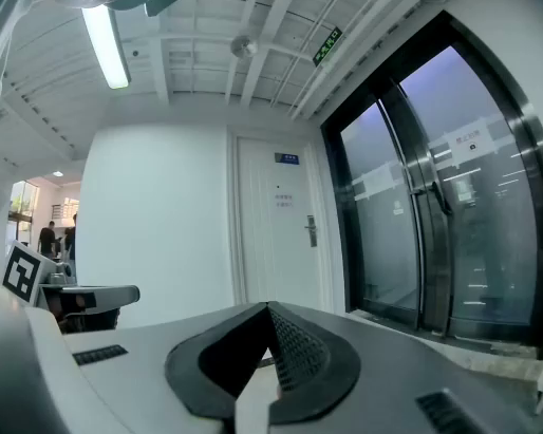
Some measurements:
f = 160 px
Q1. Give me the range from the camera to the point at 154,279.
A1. About 3.3 ft.

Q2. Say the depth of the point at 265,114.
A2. About 5.6 ft.

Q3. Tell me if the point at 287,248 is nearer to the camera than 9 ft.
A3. Yes.

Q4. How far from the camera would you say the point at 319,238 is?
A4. About 5.4 ft.

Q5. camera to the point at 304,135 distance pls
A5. About 6.1 ft.

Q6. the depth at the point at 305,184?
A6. About 5.7 ft.

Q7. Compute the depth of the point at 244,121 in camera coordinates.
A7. About 5.2 ft.

